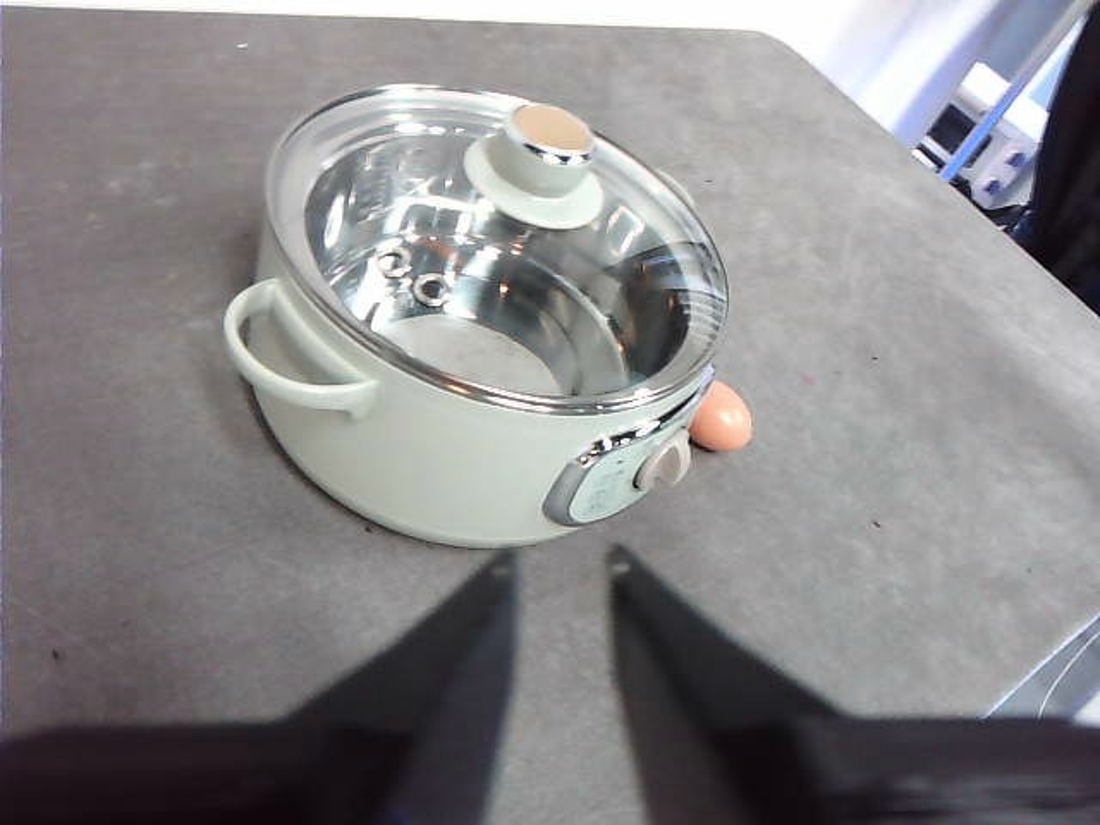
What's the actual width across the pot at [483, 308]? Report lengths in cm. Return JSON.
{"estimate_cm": 21.9}
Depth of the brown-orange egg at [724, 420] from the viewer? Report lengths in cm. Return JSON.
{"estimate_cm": 52.1}
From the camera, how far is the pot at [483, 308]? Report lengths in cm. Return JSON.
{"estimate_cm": 52.5}
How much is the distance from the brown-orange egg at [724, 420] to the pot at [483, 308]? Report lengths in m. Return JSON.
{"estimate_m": 0.178}
